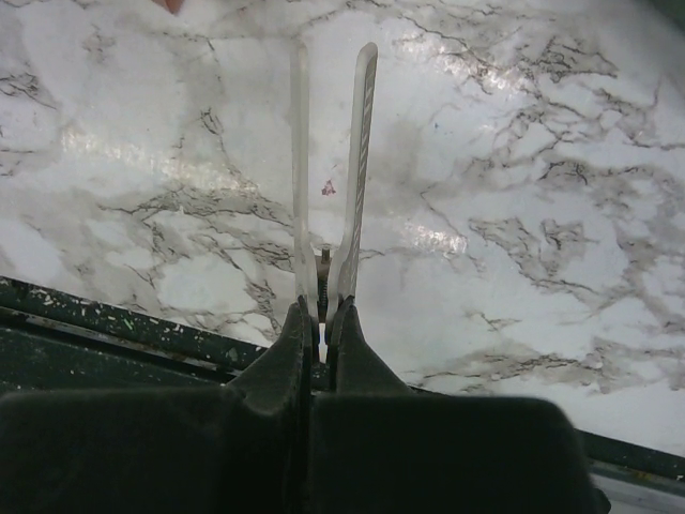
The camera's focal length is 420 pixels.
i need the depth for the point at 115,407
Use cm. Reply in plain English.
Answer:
The distance between the lens and the point at 115,407 is 3cm.
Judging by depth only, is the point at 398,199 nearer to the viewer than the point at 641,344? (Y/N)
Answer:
Y
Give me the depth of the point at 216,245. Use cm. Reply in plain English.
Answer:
Seen from the camera, the point at 216,245 lies at a depth of 24cm.
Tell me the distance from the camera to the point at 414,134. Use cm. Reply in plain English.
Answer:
The point at 414,134 lies at roughly 22cm from the camera.
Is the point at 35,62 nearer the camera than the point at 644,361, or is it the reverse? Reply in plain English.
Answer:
Between the point at 35,62 and the point at 644,361, the lens is nearest to the point at 35,62.
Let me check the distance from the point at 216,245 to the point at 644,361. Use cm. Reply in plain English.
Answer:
A straight line from the point at 216,245 to the point at 644,361 would be 28cm long.
